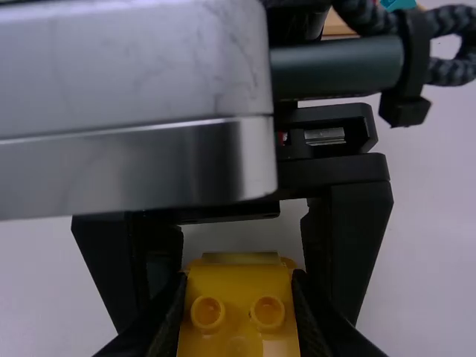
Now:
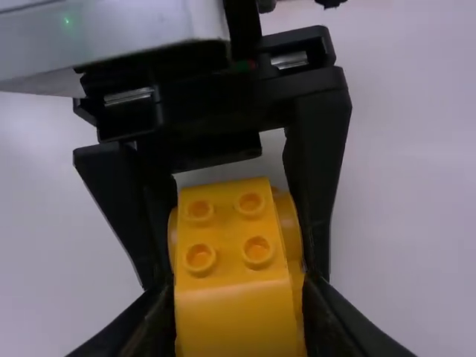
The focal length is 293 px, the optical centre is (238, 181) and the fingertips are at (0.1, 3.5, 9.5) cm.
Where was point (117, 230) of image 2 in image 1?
[103, 296]
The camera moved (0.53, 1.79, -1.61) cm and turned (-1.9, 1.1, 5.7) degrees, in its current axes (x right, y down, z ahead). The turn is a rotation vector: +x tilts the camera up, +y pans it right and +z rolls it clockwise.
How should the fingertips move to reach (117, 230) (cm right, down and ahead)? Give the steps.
Same point in image 1: (103, 296)
Lens distortion: small
Corrected for the turn = (103, 296) rotated by (1.9, -1.1, -5.7) degrees = (110, 299)
Parallax in y = 299 − 230 = 69 px
Pixels from centre = 299 − 181 = 118 px
Depth = (focal length × move down − pixels from centre × move ahead) ÷ parallax = (293 × 1.79 − 118 × (-1.61)) ÷ 69 = (524.47 − (-189.98)) ÷ 69 = 714.45 ÷ 69 = 10.4 cm
Right of the camera = (x − centre x) × depth ÷ focal length = (117 − 238) × 10.4 ÷ 293 = -4.3 cm
Down from the camera = (y − centre y) × depth ÷ focal length = (230 − 181) × 10.4 ÷ 293 = 1.7 cm
Offset = (right, down, depth) − fingertips = (-4.3, 1.7, 10.4) − (0.1, 3.5, 9.5) = (-4.4, -1.8, 0.9) cm
If I closed now, would that point be between the fingertips? maybe
